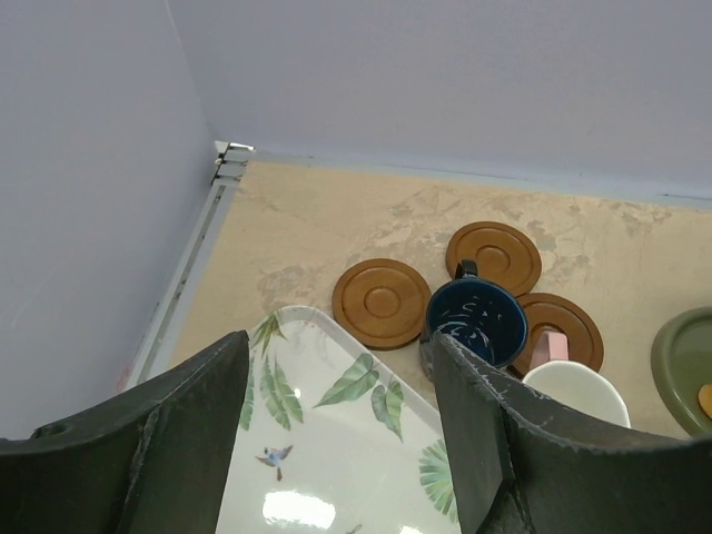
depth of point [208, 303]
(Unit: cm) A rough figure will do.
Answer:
roughly 48 cm
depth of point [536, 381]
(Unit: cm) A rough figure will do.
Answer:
roughly 33 cm
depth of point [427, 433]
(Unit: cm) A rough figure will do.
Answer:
roughly 40 cm
